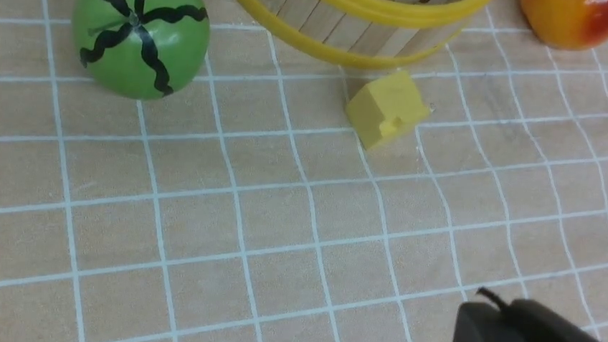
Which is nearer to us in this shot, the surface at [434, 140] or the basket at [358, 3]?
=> basket at [358, 3]
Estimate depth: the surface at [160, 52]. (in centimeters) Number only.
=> 34.1
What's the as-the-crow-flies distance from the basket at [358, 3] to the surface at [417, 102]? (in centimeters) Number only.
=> 7.8
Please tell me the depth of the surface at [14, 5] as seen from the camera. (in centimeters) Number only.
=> 38.3
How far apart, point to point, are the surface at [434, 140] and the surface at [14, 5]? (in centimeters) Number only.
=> 29.6
